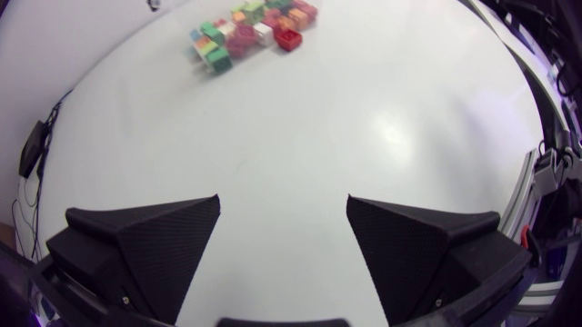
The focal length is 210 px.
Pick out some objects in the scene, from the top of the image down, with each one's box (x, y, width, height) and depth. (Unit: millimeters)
green toy block: [243, 2, 22, 23], 256 mm
red toy block: [299, 5, 19, 18], 321 mm
orange toy block: [288, 8, 21, 22], 320 mm
red toy block: [265, 8, 16, 11], 278 mm
orange toy block: [232, 12, 14, 12], 246 mm
orange toy block: [278, 16, 18, 15], 313 mm
white toy block: [217, 22, 19, 17], 256 mm
white toy block: [254, 23, 21, 23], 317 mm
red toy block: [234, 25, 23, 22], 285 mm
green toy block: [203, 26, 22, 19], 245 mm
red toy block: [276, 29, 26, 23], 315 mm
red toy block: [225, 39, 21, 19], 298 mm
green toy block: [197, 41, 22, 16], 275 mm
green toy block: [206, 47, 26, 27], 300 mm

